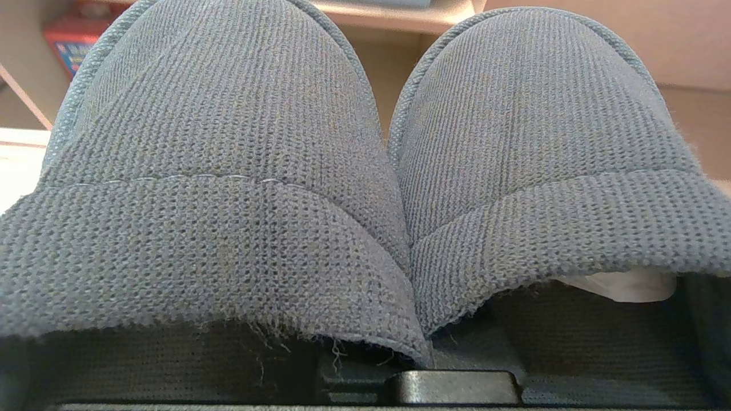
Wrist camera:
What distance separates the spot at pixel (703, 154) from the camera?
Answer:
about 98.5 cm
